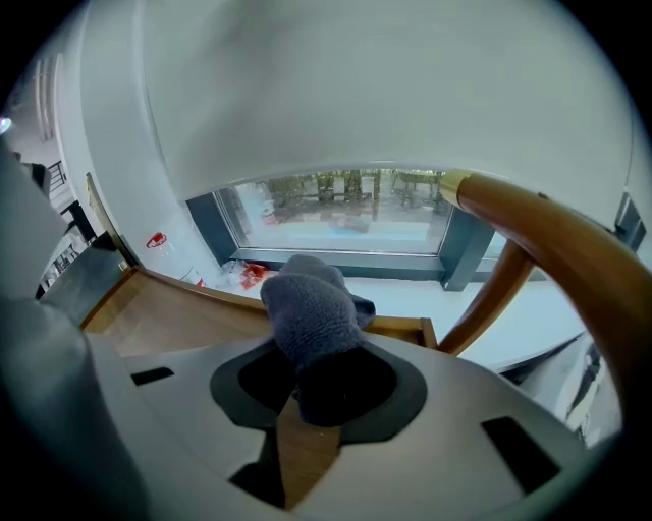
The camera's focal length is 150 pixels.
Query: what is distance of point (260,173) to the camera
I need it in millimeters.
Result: 291
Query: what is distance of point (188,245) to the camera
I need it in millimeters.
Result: 474
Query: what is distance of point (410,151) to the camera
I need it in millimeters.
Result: 208
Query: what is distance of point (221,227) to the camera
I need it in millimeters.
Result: 594
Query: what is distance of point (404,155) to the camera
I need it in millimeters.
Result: 214
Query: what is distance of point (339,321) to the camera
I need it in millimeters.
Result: 80
